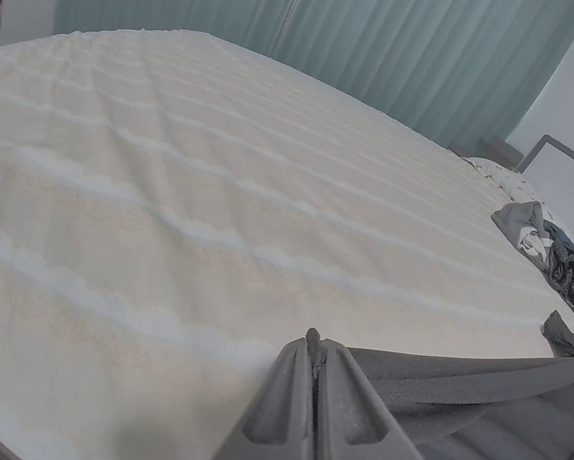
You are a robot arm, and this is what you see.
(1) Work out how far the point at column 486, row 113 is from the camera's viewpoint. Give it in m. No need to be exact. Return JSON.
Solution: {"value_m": 1.36}
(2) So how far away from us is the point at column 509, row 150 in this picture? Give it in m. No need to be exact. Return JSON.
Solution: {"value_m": 1.34}
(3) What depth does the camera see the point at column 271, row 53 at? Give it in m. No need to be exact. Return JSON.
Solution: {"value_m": 1.28}
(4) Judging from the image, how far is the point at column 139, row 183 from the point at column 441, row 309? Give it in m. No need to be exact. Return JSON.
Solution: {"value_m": 0.29}
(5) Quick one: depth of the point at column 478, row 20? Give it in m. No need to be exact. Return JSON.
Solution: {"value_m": 0.97}
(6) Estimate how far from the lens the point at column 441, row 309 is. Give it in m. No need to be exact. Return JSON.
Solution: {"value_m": 0.22}
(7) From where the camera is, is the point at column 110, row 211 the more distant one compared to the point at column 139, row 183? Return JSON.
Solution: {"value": false}
